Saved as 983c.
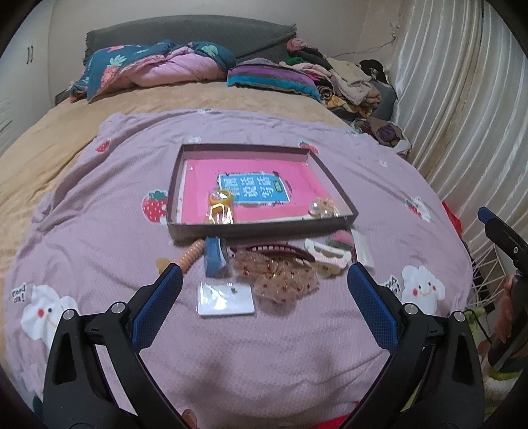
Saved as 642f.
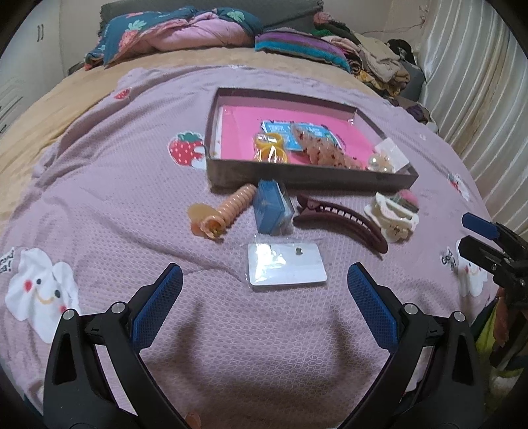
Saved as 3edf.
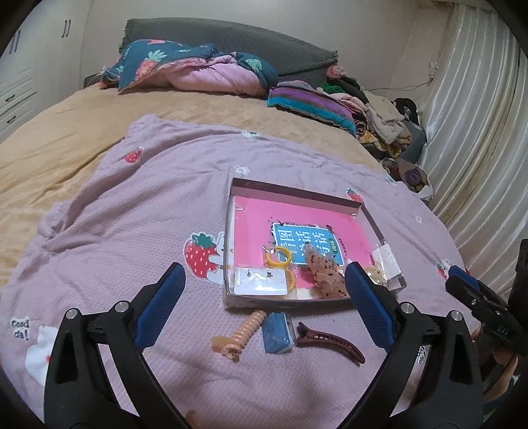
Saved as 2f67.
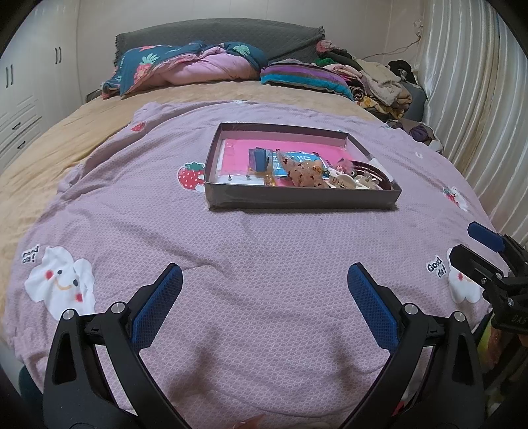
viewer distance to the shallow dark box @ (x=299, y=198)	26.0 centimetres.
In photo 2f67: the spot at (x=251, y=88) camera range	93.4 centimetres.
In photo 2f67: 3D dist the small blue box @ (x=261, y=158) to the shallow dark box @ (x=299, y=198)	7.4 centimetres.
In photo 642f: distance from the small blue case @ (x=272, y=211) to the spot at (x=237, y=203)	3.8 centimetres.
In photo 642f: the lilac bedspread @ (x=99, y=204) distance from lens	16.6 centimetres.
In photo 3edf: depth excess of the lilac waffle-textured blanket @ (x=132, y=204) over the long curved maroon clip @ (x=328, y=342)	8.3 centimetres.
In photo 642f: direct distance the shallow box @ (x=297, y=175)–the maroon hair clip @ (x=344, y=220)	6.6 centimetres.
